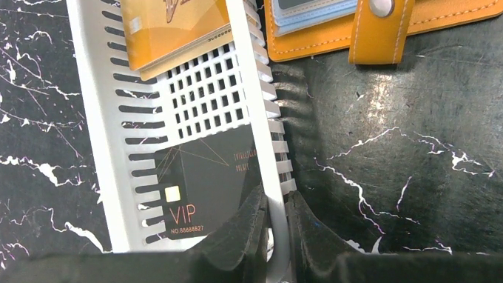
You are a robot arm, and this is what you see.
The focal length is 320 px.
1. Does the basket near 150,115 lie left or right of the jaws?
left
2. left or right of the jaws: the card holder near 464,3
right
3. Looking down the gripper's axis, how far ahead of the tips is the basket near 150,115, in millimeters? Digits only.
67
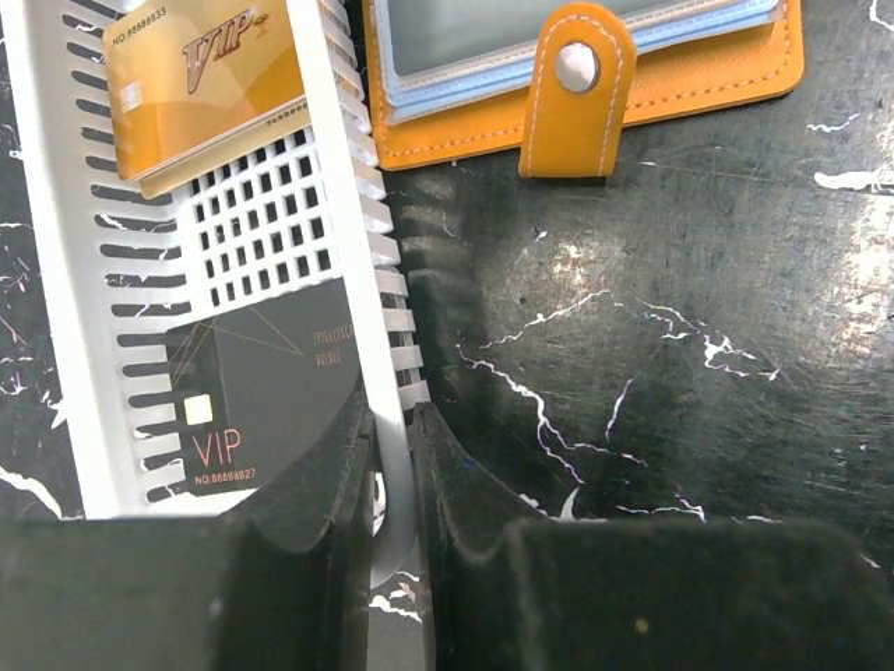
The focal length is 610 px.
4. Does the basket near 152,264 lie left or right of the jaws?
left
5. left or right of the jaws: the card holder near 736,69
right
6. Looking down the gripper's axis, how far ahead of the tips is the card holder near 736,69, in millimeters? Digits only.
50
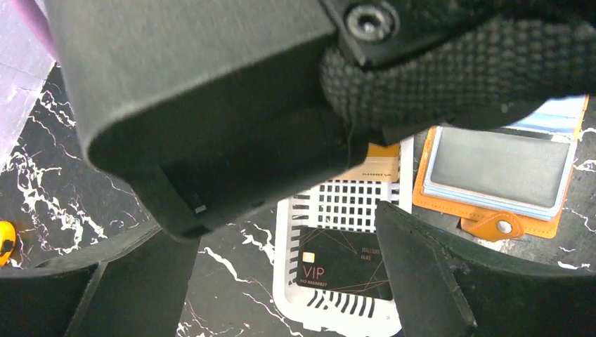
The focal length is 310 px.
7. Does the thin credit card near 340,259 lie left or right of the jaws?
right
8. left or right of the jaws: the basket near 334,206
right
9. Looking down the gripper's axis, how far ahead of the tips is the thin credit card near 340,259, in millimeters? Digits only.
31
